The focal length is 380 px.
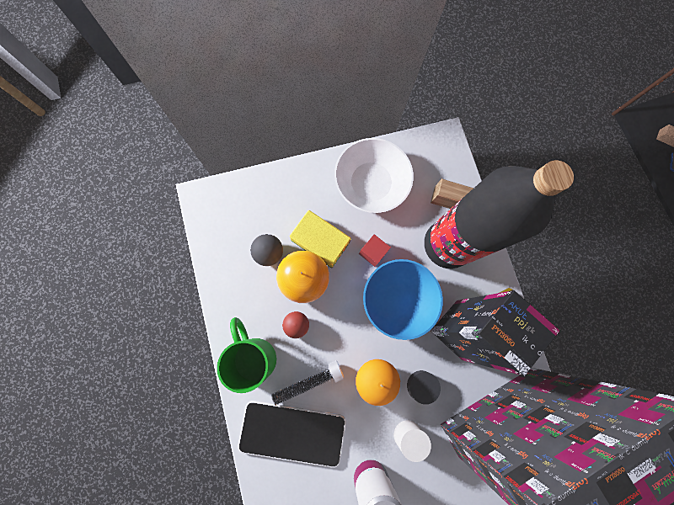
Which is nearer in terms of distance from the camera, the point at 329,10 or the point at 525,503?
the point at 525,503

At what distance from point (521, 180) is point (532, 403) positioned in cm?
31.4

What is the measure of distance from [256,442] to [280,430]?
3.9 cm

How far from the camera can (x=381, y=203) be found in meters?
0.661

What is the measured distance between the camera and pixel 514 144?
54.28 inches

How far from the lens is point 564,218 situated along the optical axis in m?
1.333

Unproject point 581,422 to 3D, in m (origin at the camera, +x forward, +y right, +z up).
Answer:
(0.413, 0.267, -0.186)

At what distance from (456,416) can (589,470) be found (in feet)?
0.892

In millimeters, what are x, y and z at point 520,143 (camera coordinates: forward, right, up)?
(1380, 669, 398)

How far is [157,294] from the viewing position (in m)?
1.224

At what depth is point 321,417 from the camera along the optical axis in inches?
23.32

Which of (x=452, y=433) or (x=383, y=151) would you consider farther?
(x=383, y=151)

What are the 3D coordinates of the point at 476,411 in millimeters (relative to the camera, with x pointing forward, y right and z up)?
(578, 213, -244)

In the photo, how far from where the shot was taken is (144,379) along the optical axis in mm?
1174

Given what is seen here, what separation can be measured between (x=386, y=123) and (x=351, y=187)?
469 mm

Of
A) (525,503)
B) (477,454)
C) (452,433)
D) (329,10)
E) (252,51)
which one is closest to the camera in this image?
(525,503)

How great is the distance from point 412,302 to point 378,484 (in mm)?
271

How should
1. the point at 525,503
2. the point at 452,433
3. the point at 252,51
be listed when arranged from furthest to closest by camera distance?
the point at 252,51
the point at 452,433
the point at 525,503

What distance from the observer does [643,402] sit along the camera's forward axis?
1.282ft

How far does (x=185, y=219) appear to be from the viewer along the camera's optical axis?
651 mm

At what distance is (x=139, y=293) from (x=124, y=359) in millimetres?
209

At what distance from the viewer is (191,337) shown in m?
1.203
